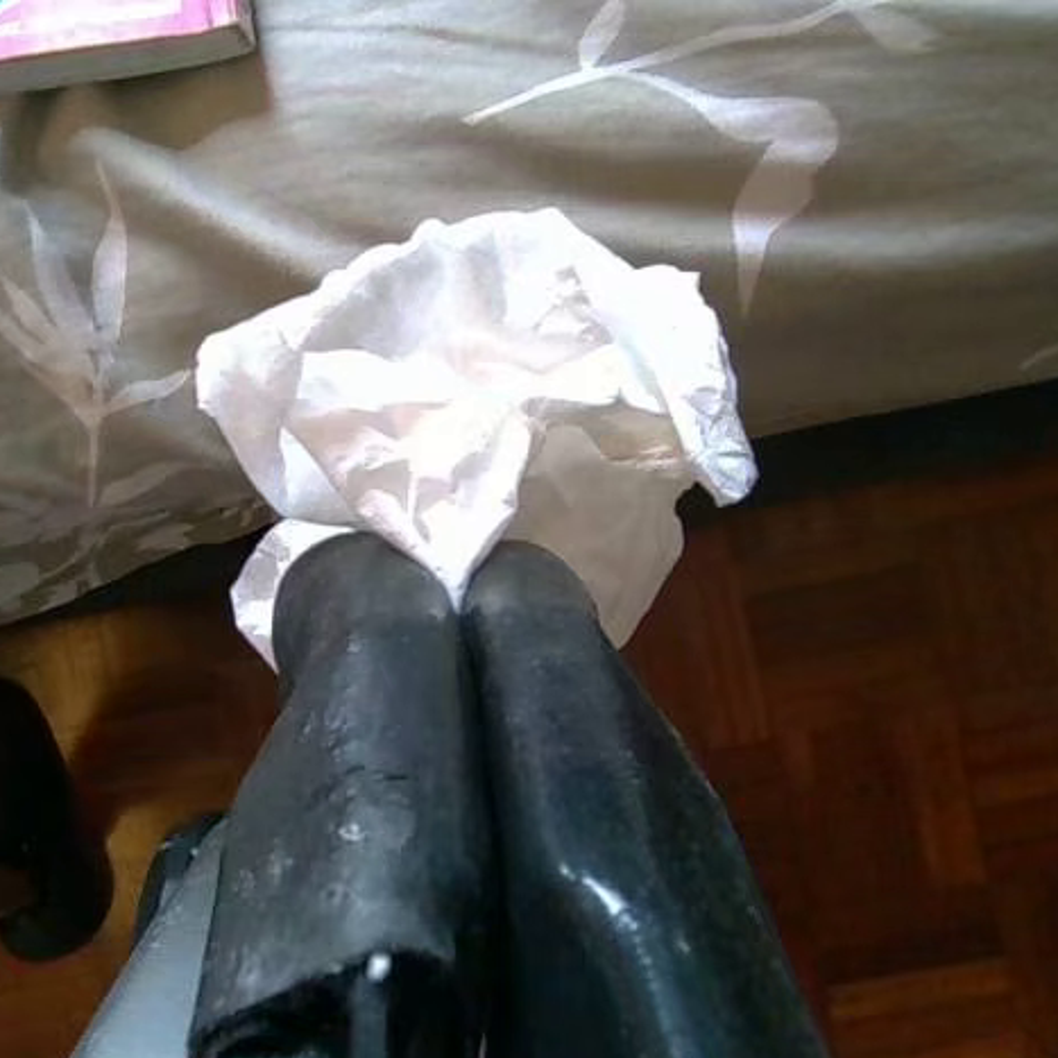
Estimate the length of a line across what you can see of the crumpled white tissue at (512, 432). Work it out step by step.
Real size ≈ 5.8 cm
Opposite edges: (250, 481), (734, 392)
Size in pixels = √((734 - 250)² + (481 - 392)²) = 492 px
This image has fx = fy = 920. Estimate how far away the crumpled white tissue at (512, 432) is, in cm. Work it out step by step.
Depth = focal length × real size / size in pixels = 920 × 5.8 / 492 = 10.8 cm
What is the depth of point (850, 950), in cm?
67.3
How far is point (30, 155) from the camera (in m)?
0.24
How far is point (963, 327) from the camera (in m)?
0.29
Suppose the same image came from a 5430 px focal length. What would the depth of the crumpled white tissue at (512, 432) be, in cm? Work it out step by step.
Depth = focal length × real size / size in pixels = 5430 × 5.8 / 492 = 64.0 cm
